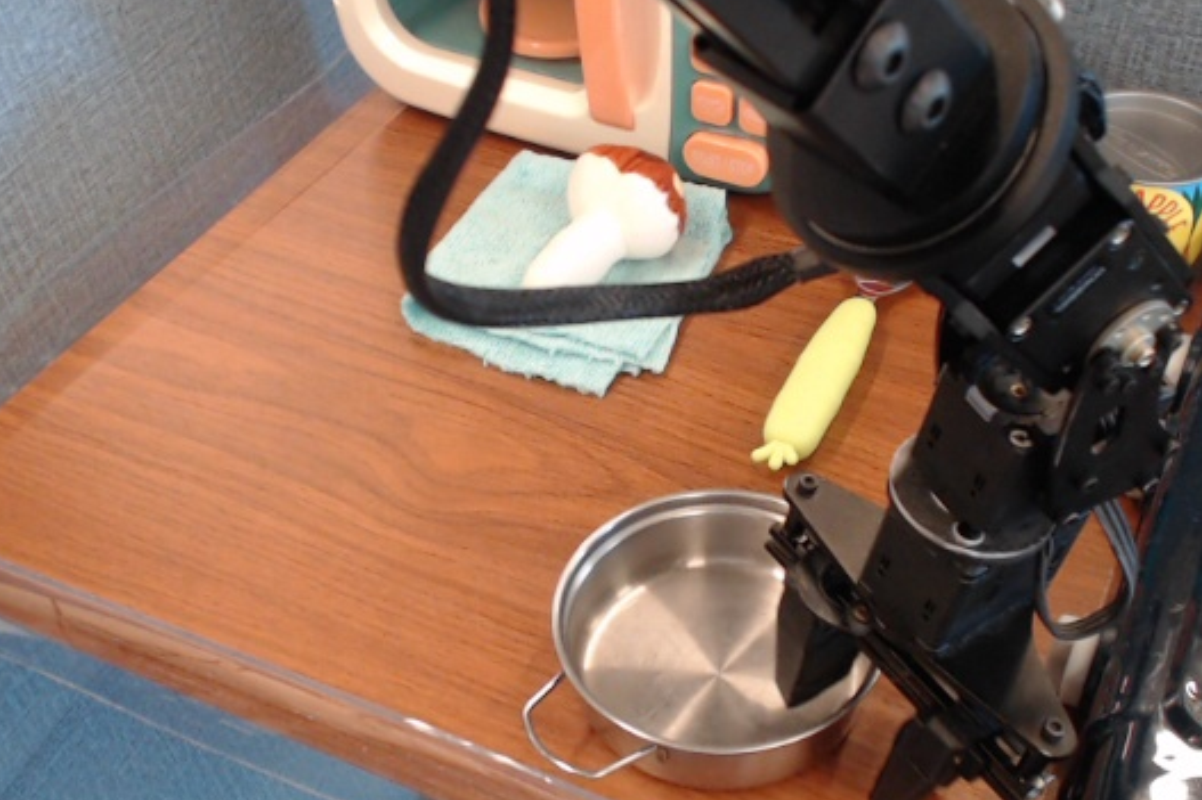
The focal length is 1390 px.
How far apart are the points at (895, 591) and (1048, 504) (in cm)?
5.6
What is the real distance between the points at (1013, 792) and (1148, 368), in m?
0.129
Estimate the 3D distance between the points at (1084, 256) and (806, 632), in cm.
16.5
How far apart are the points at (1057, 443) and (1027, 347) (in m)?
0.052
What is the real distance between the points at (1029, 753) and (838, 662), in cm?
8.4
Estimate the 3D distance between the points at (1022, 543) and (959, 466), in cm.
2.4
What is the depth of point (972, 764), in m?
0.355
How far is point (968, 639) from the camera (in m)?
0.350
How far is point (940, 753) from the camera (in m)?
0.348
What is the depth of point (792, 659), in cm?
39.0
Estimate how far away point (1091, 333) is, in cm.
25.2
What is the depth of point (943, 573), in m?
0.325
